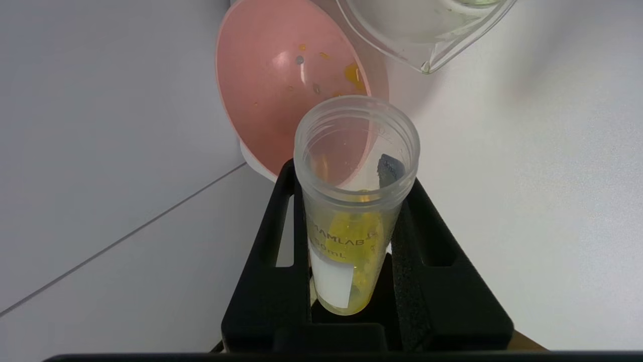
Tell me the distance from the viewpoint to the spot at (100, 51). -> 245 millimeters
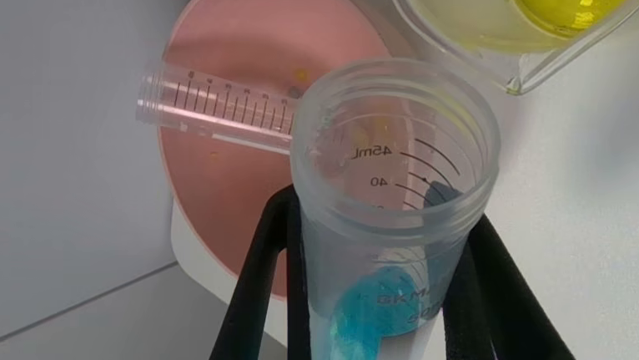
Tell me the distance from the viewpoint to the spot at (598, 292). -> 246 millimeters
